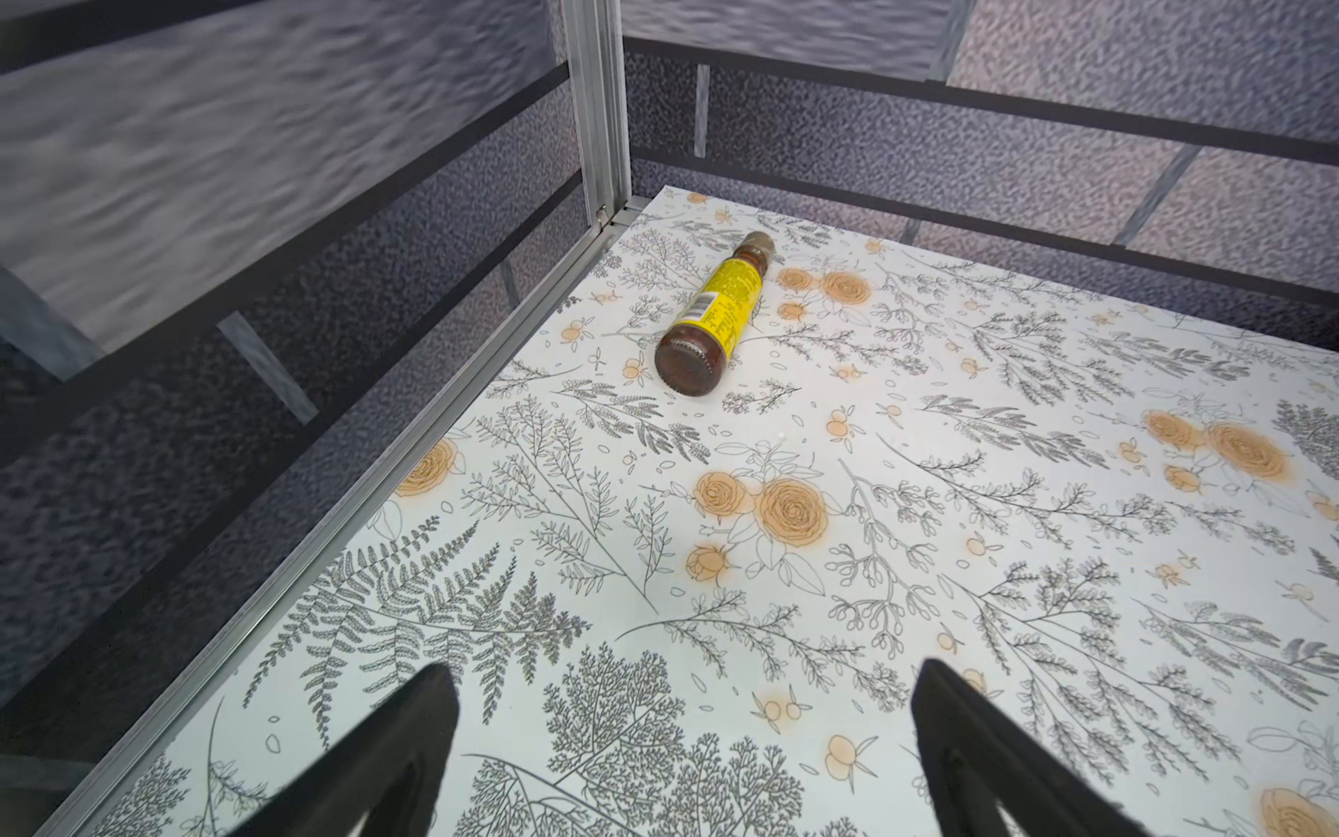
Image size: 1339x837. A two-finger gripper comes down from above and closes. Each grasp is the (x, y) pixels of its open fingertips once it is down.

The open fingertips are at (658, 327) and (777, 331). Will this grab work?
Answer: Yes

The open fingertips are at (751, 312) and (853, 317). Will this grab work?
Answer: No

